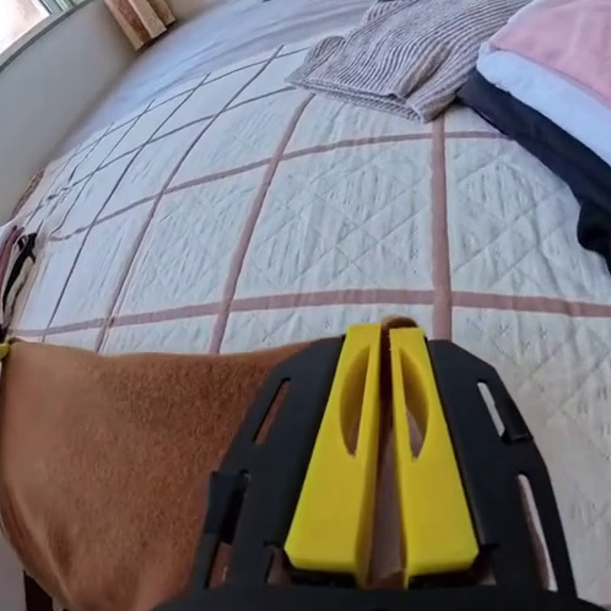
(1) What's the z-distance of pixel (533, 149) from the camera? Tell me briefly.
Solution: The estimated depth of pixel (533, 149) from the camera is 23.4 cm.
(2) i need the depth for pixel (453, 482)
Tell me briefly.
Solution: Looking through the camera, pixel (453, 482) is about 6.1 cm away.
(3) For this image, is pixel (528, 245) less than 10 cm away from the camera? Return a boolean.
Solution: false
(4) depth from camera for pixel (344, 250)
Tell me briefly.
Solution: The distance between the lens and pixel (344, 250) is 27.0 cm.
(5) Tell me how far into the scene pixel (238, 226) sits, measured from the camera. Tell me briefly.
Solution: Relative to the camera, pixel (238, 226) sits at a depth of 34.1 cm.
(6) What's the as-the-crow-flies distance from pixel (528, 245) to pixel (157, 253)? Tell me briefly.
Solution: A string stretched from pixel (528, 245) to pixel (157, 253) would measure 37.0 cm.
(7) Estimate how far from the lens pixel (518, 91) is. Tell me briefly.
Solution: The camera sees pixel (518, 91) at a depth of 21.6 cm.
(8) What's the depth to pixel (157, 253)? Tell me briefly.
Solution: Measured from the camera, pixel (157, 253) is 38.6 cm away.
